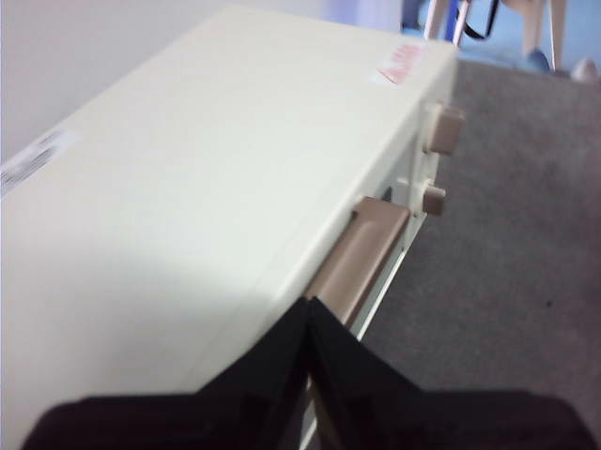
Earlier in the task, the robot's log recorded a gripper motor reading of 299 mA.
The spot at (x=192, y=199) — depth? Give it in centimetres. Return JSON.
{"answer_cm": 22.2}

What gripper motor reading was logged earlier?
The gripper motor reading logged earlier was 299 mA.

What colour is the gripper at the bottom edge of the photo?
Black

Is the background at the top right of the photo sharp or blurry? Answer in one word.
Blurry

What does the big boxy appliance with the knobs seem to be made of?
Painted metal or plastic

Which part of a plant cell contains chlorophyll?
The chloroplasts

